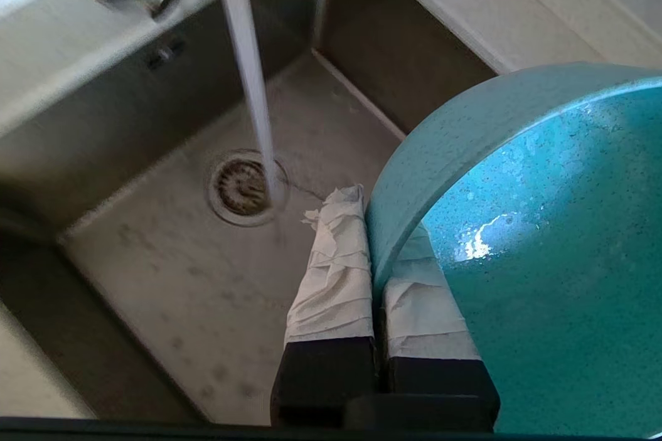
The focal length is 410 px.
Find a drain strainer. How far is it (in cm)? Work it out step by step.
Location: (238, 201)
Edge pixels: (227, 152), (246, 226)
Size in the image = √((246 − 227)² + (226 − 152)²) = 76 px
Physical size ≈ 11.4 cm
Distance = focal length × physical size / size in the image = 410 × 11.4 / 76 = 61.5 cm
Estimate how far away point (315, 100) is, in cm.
64.1
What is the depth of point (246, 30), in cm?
23.9
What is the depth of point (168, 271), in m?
0.543
